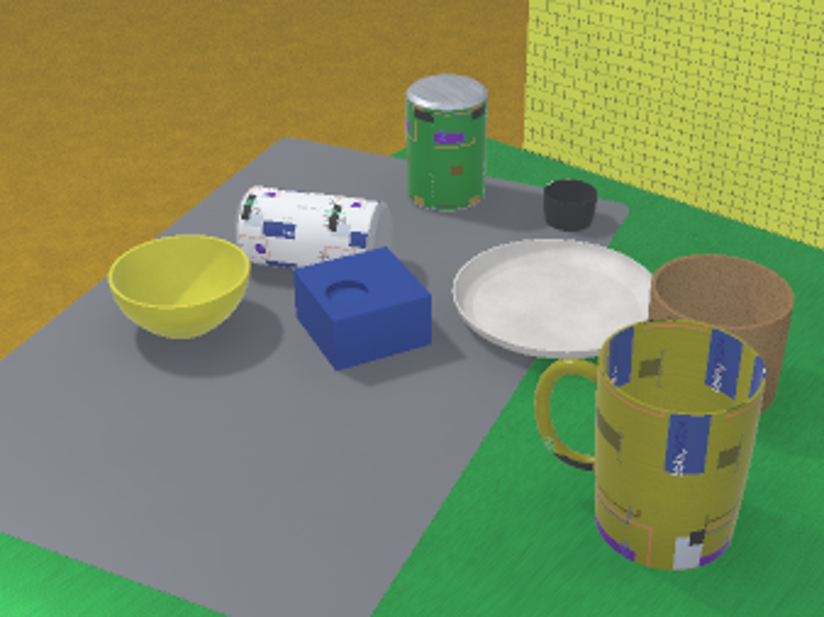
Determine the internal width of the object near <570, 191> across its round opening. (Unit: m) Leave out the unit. 0.046
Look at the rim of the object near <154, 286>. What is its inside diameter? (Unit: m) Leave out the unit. 0.104
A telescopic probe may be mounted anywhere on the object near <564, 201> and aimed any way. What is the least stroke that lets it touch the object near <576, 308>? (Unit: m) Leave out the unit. 0.044
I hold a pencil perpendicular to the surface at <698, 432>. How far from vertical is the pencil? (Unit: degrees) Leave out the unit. 89
